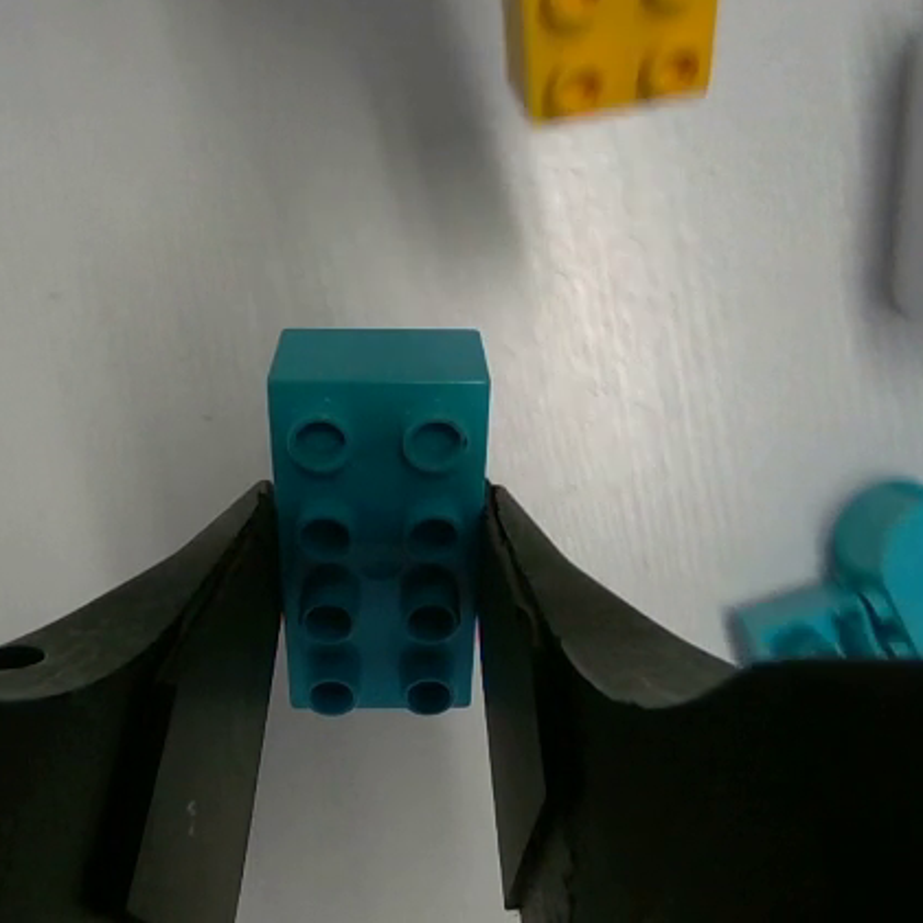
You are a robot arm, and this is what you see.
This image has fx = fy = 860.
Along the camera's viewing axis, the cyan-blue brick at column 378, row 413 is 12 cm out.
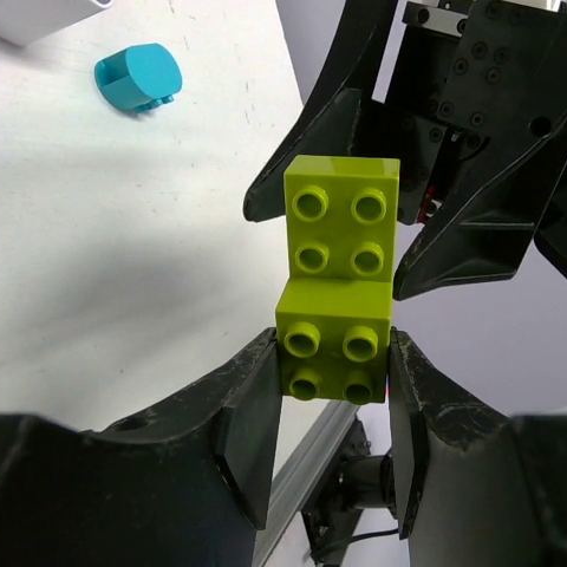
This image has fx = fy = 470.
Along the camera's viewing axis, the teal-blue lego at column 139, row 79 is 34 cm out.
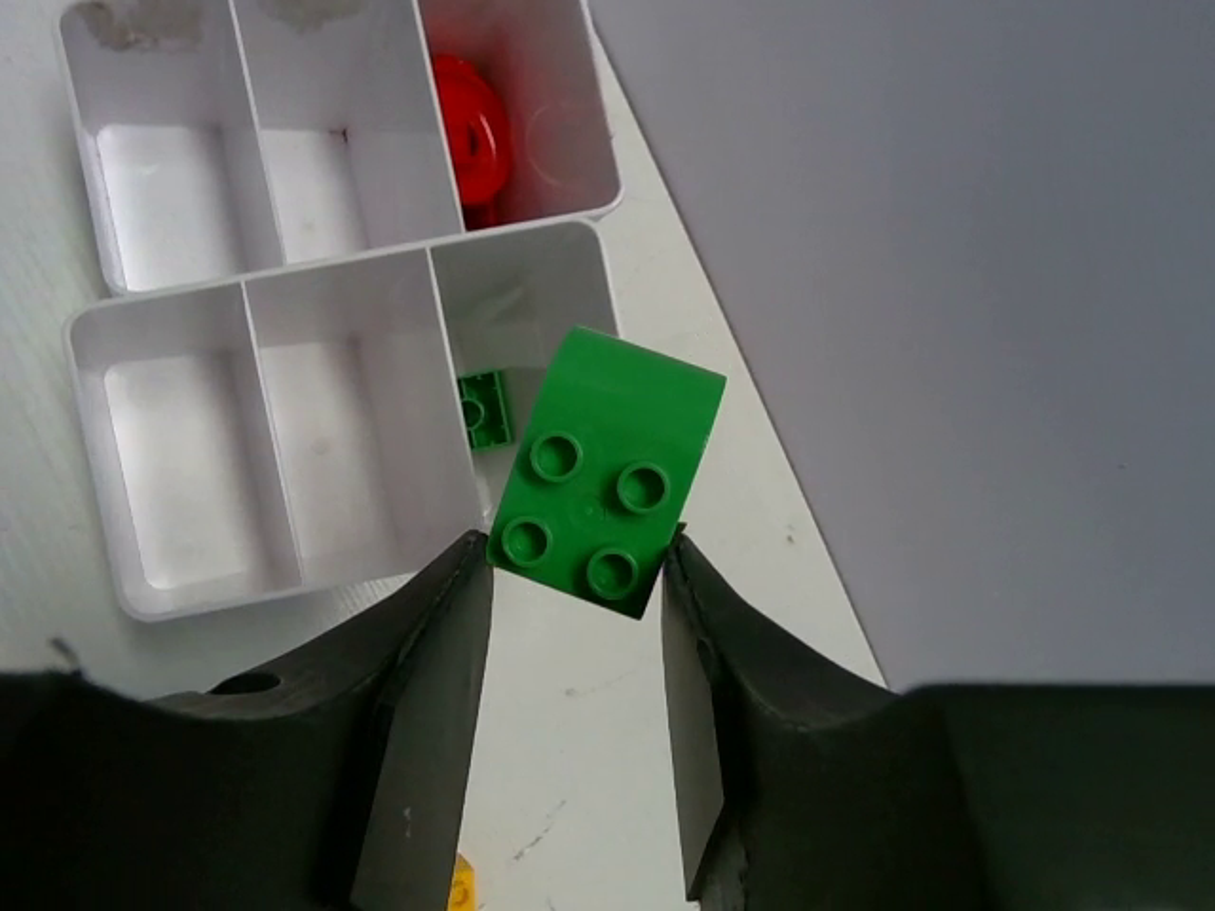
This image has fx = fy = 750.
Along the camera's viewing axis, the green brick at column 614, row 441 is 13 cm out.
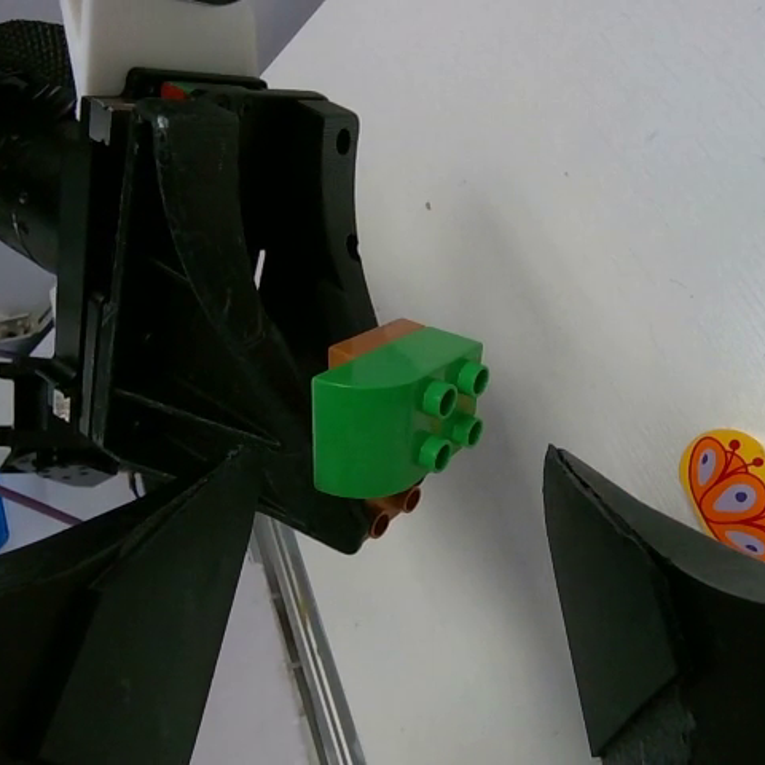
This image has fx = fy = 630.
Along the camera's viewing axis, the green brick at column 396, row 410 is 15 cm out.
